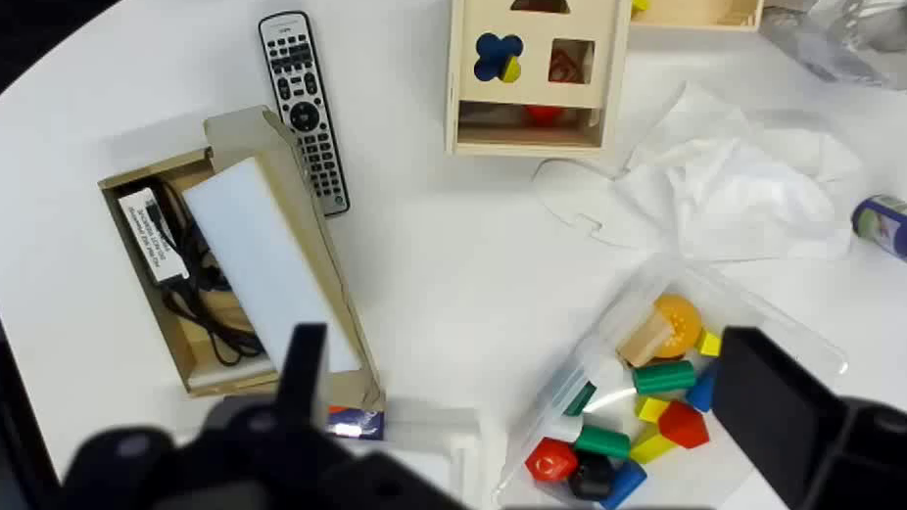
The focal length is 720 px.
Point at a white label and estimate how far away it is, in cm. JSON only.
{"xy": [165, 261], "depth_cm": 80.4}
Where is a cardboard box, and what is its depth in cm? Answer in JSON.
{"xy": [247, 134], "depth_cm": 69.5}
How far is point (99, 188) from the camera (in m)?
0.800
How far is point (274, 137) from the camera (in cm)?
67.1
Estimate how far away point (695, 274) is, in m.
0.783
